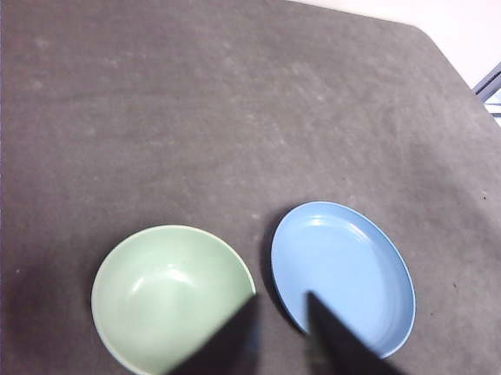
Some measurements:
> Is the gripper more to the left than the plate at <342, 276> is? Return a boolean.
True
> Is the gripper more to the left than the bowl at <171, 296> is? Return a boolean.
False
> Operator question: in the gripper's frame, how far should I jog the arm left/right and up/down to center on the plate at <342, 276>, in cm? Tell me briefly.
Go 7.2 centimeters right and 18.1 centimeters down.
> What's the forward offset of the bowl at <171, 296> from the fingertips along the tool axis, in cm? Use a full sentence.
To be level with the bowl at <171, 296>, the gripper must still advance 22.3 centimeters.
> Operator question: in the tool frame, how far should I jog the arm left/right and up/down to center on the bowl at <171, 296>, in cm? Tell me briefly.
Move 11.0 centimeters left and 14.2 centimeters down.
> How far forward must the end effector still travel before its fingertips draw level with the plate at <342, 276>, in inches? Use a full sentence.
Projected onto the approach axis, the distance from the fingertips to the plate at <342, 276> comes to 12.9 inches.
